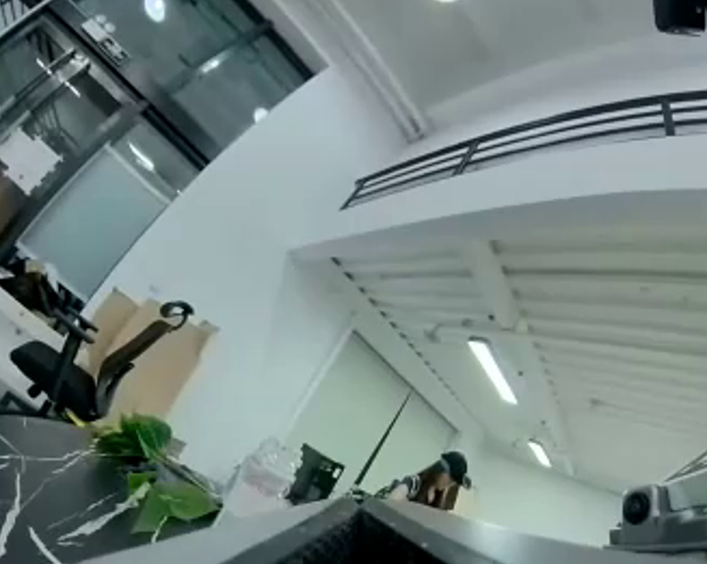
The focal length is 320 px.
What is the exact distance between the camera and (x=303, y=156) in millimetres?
3679

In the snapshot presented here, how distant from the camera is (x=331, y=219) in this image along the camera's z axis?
342.9 centimetres

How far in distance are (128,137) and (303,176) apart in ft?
6.131

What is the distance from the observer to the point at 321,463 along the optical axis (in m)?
3.165

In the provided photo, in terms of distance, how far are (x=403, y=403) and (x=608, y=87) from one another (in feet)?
14.940

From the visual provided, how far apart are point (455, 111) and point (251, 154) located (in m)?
2.433

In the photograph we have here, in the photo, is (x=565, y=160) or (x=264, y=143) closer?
(x=565, y=160)

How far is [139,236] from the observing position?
9.317 feet

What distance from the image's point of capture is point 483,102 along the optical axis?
3.489m

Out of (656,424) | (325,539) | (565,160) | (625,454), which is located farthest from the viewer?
(625,454)

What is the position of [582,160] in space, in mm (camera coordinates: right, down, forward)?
(1241, -707, 1575)

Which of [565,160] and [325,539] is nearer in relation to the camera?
[325,539]

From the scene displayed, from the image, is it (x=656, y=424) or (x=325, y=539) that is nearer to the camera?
(x=325, y=539)

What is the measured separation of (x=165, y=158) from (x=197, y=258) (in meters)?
1.149

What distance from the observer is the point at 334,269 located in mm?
3860

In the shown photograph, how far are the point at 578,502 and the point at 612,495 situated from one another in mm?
570

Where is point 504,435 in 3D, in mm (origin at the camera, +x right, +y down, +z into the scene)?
(2598, 2541, 4831)

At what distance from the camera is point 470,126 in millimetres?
3519

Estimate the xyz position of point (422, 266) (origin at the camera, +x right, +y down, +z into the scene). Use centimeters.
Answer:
(64.4, -15.0, 303.9)

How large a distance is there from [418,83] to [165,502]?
4.526 m

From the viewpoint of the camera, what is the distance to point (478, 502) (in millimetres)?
4796

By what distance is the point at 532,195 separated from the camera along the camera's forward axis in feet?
5.389

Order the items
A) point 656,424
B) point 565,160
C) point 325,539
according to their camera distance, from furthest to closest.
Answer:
point 656,424
point 565,160
point 325,539
